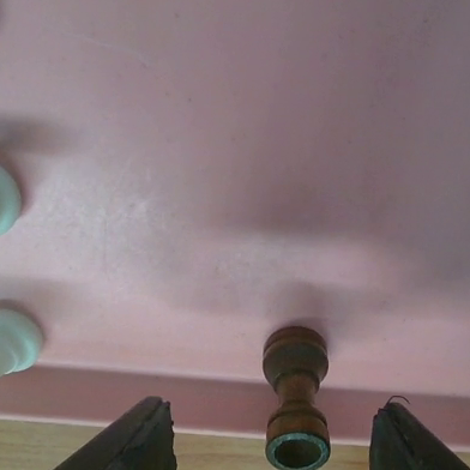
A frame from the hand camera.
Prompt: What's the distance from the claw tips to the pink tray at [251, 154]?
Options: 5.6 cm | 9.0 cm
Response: 5.6 cm

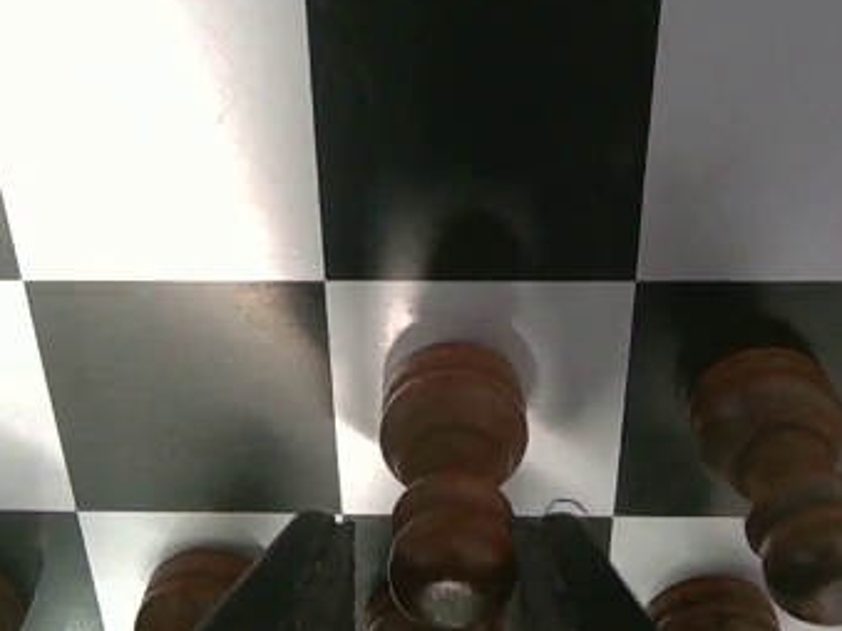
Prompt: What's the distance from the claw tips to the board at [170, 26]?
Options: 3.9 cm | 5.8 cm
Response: 5.8 cm

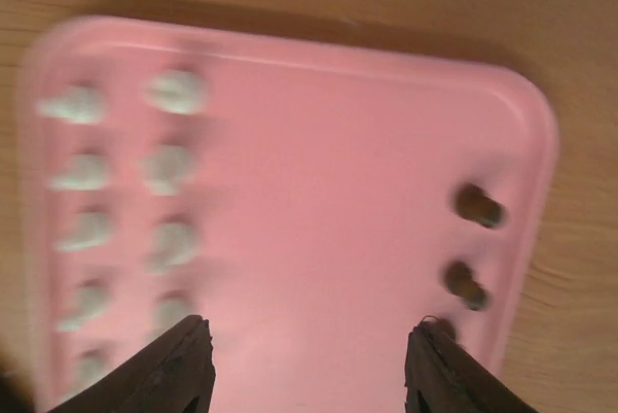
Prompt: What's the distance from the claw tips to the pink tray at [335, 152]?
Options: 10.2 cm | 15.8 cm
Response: 10.2 cm

